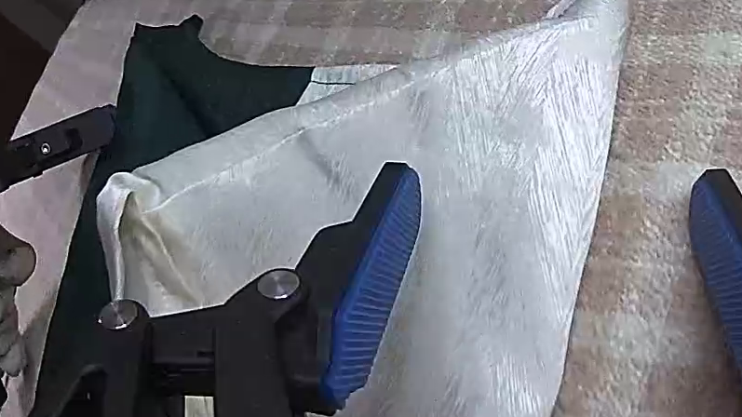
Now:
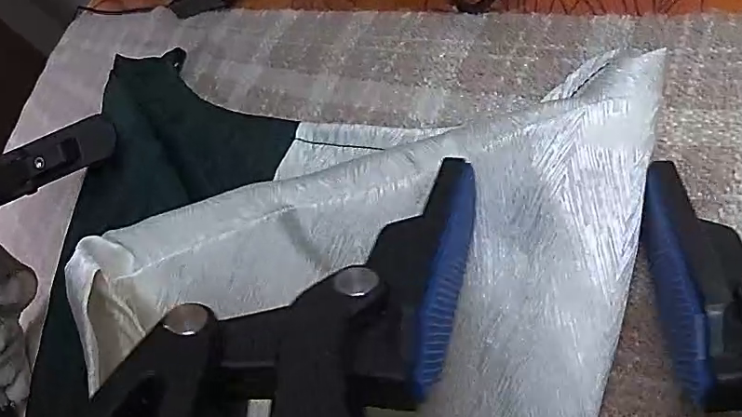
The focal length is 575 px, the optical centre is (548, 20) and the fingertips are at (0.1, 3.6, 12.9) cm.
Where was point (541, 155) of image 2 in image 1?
[525, 62]
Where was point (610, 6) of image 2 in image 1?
out of view
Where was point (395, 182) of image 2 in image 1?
[389, 93]
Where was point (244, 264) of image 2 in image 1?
[265, 184]
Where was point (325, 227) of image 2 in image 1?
[334, 141]
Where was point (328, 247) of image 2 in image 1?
[336, 159]
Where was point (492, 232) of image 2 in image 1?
[478, 130]
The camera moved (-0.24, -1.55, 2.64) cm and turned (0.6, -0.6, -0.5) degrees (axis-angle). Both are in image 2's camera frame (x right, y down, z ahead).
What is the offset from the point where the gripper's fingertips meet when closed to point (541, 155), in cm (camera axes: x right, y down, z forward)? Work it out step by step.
Match in image 1: (525, 62)
Lens distortion: small
Without the rotation = (525, 62) rotated by (-0.6, 0.6, 0.5) degrees = (531, 68)
Shift in y = 68 - 155 = -87 px
Pixels from centre = 68 - 20 = 48 px
Depth = (focal length * move down - pixels from centre * move ahead) / shift = (575 * (-1.55) - 48 * 2.64) / (-87) = (-891.25 - 126.72) / (-87) = -1017.97 / (-87) = 11.7 cm
Right of the camera = (x - centre x) * depth / focal length = (541 - 548) * 11.7 / 575 = -0.1 cm
Down from the camera = (y - centre y) * depth / focal length = (155 - 20) * 11.7 / 575 = 2.7 cm
Offset = (right, down, depth) - fingertips = (-0.1, 2.7, 11.7) - (0.1, 3.6, 12.9) = (-0.2, -0.9, -1.2) cm
Would closing now pinch that exact spot? maybe
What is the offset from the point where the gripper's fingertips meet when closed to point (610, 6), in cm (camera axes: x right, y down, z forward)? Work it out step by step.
Match in image 1: out of view, so can't triangulate
Estimated depth ≈ 17.6 cm
Right of the camera = (x - centre x) * depth / focal length = (610 - 548) * 17.6 / 575 = 1.9 cm
Down from the camera = (y - centre y) * depth / focal length = (6 - 20) * 17.6 / 575 = -0.4 cm
Offset = (right, down, depth) - fingertips = (1.9, -0.4, 17.6) - (0.1, 3.6, 12.9) = (1.8, -4.0, 4.7) cm
Would closing now pinch that exact spot? no
